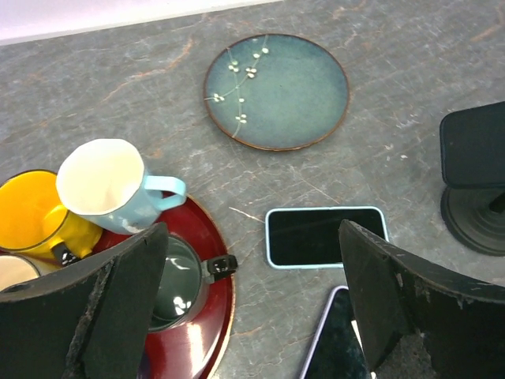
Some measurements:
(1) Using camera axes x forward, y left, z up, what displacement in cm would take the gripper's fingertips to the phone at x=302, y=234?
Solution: [23.4, -5.8, -3.6]
